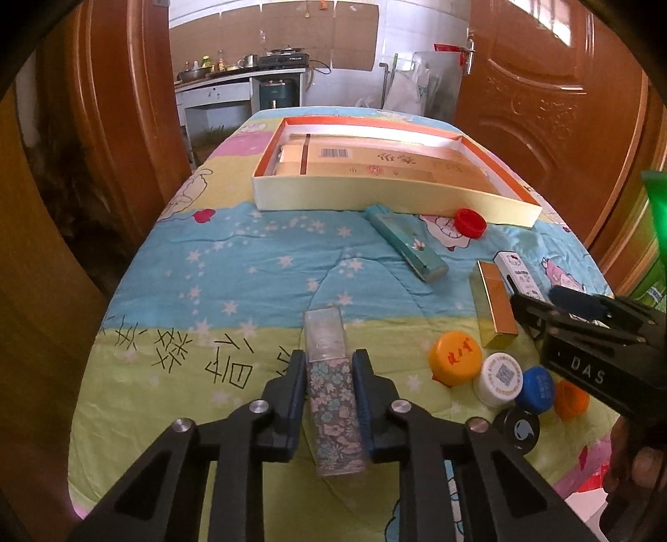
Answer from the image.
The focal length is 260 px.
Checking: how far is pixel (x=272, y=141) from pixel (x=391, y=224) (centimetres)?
17.3 centimetres
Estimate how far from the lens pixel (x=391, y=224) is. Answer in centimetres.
18.9 centimetres
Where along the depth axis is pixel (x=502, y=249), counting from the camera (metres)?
0.191 metres
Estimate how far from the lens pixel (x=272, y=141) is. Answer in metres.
0.248 metres
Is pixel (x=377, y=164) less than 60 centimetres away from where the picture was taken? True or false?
true
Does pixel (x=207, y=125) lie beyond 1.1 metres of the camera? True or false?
true
